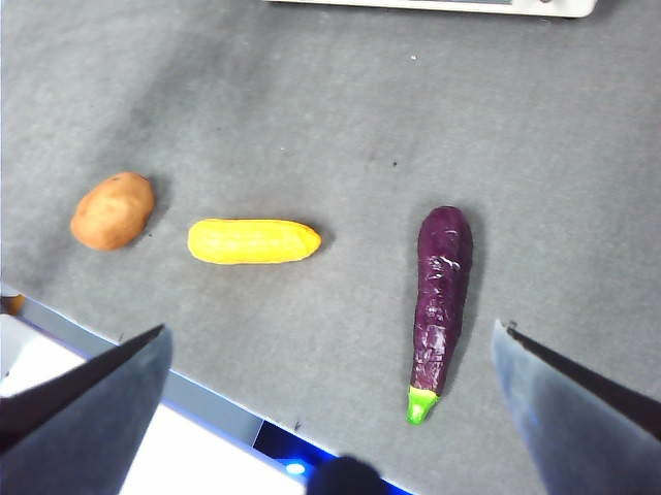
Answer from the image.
1. the grey table at 341,123 further from lens than the dark purple eggplant at 440,300
Return a boolean.
true
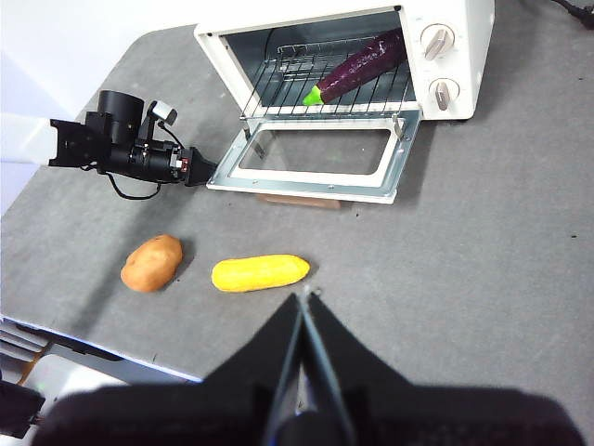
2. the dropped door at 317,163 further from lens than the spot at 108,195
Return a boolean.
false
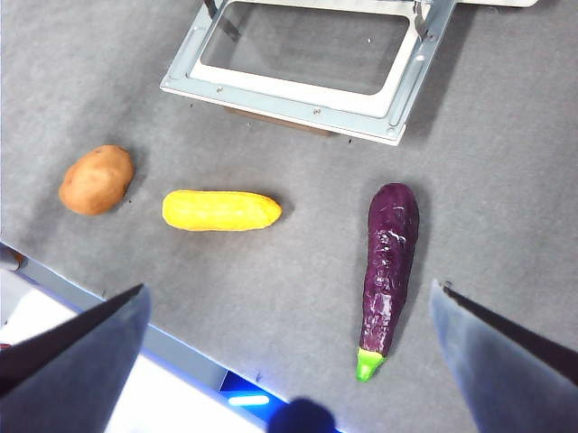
3. the spot at 368,336 further from lens than the spot at 330,188
Return a boolean.
false
